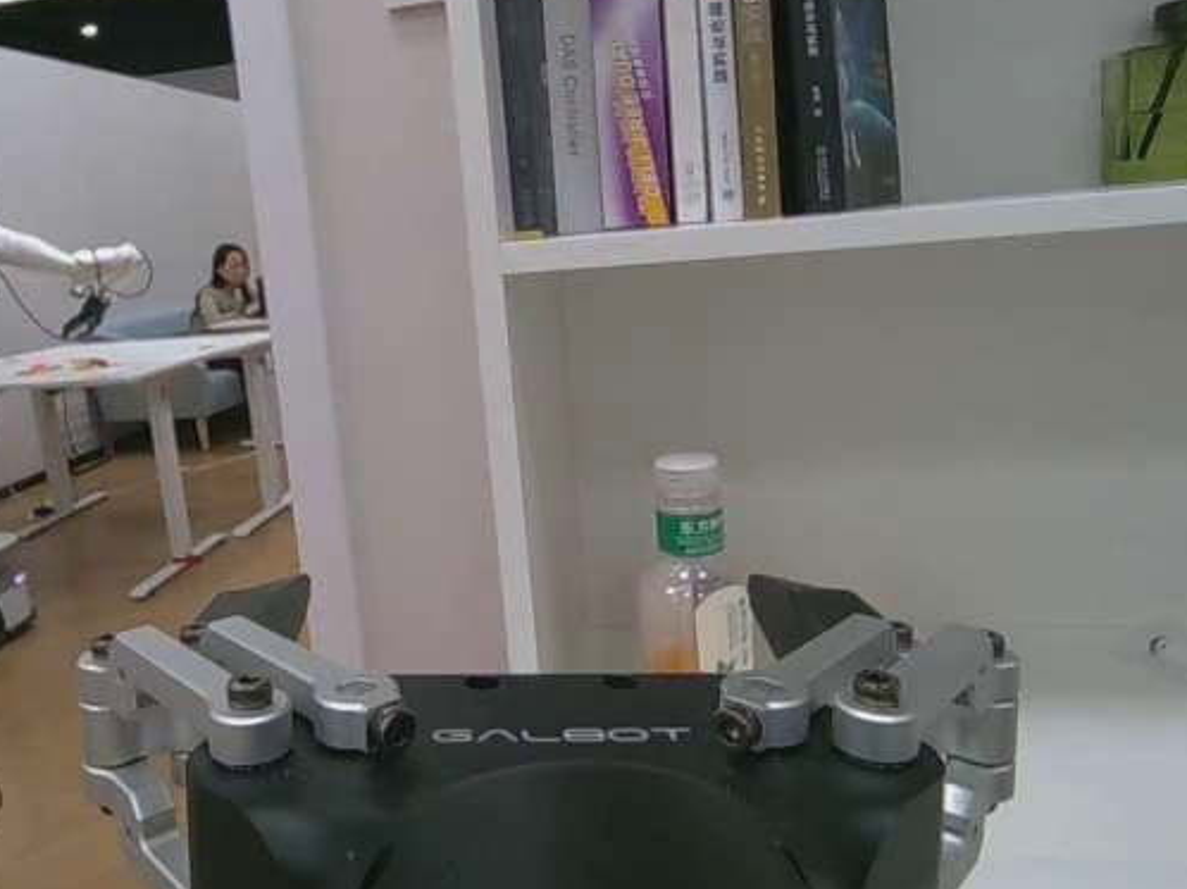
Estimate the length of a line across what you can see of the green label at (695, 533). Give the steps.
Real size ≈ 3.9 cm
Edges: (659, 533), (723, 533)
Size in the image = 723 - 659 = 64 px
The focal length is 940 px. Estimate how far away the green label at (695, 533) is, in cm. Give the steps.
Distance from the camera = focal length * real size / size in the image = 940 * 3.9 / 64 = 57.3 cm
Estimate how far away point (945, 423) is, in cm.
72.3
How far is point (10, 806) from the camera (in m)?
1.954
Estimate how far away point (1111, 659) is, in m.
0.681
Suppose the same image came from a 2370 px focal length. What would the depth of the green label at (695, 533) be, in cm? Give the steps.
Distance from the camera = focal length * real size / size in the image = 2370 * 3.9 / 64 = 144.4 cm
